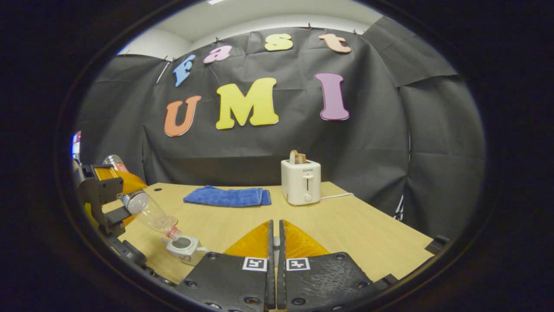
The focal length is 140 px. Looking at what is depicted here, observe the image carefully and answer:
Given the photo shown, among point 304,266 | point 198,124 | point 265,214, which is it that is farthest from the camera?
point 198,124

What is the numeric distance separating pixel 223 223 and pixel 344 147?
0.657 m

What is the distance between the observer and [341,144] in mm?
655

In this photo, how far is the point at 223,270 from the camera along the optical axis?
5.5 centimetres

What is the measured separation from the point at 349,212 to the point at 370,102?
0.643 meters

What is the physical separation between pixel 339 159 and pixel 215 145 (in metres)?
0.677

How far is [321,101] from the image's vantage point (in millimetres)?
610

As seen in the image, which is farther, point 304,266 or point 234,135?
point 234,135

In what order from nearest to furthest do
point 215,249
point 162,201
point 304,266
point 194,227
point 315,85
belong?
1. point 304,266
2. point 215,249
3. point 194,227
4. point 162,201
5. point 315,85

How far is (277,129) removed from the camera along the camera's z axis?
0.681m

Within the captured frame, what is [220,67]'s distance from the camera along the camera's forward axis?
0.664 metres

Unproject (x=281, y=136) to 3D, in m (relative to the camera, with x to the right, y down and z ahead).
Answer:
(0.038, -0.182, 0.683)

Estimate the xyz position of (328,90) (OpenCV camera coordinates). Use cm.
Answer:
(27.7, -45.4, 59.0)

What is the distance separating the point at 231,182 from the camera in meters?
0.790

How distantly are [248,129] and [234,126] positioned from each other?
0.273 feet

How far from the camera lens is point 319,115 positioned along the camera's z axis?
631mm

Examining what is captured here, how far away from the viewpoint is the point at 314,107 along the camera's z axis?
62.3cm

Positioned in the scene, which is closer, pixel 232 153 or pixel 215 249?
pixel 215 249

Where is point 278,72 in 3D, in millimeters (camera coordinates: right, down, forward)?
(26, -612, 628)

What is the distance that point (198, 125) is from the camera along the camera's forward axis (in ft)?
2.424

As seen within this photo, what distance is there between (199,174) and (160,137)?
45.9 cm

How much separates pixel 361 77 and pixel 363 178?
2.135 ft
